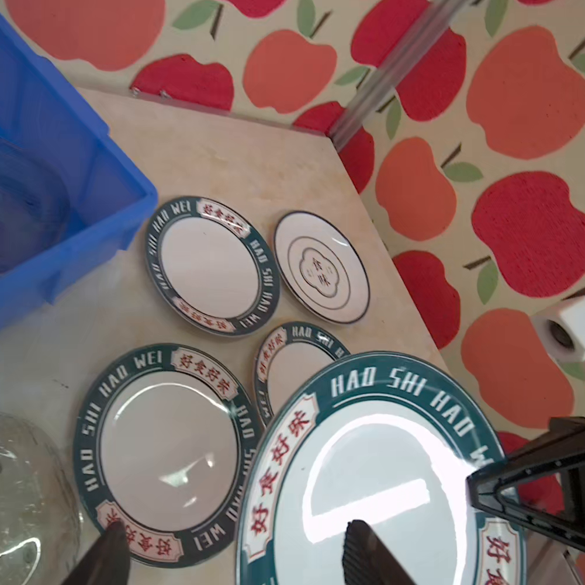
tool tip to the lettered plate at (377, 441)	15.3 cm
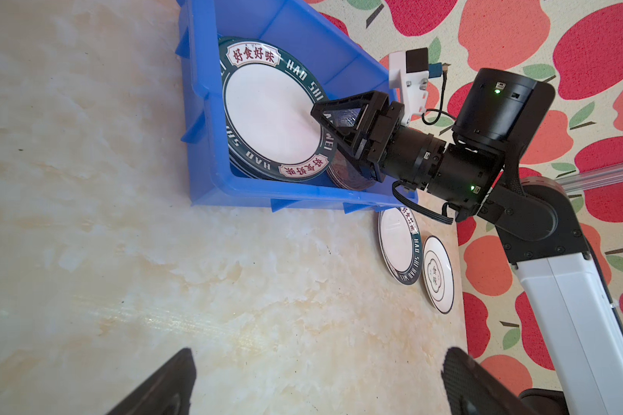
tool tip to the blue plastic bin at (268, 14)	36.9 cm
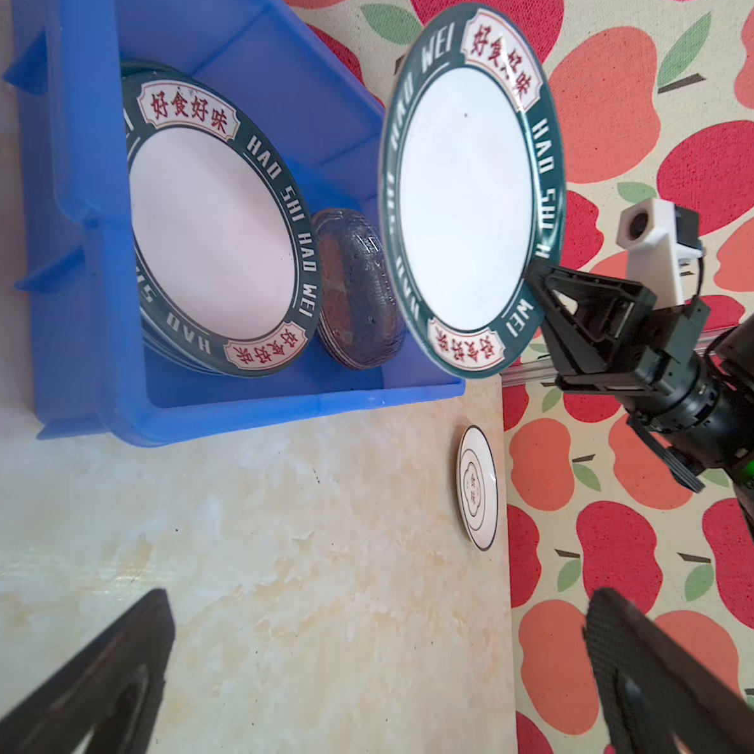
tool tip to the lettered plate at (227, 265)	25.6 cm
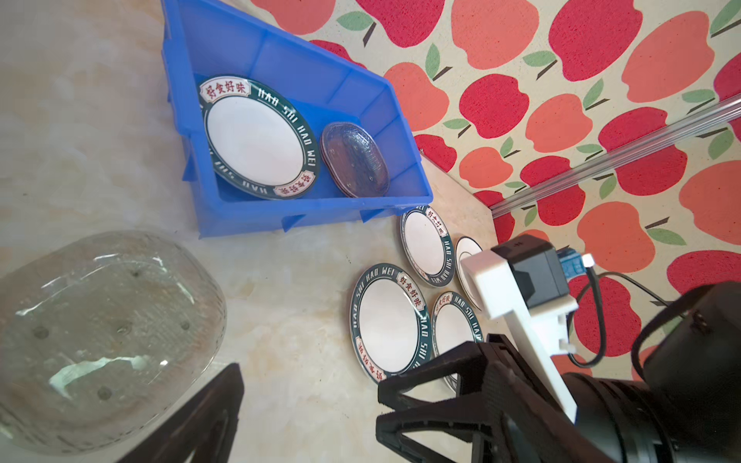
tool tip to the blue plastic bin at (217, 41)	39.6 cm
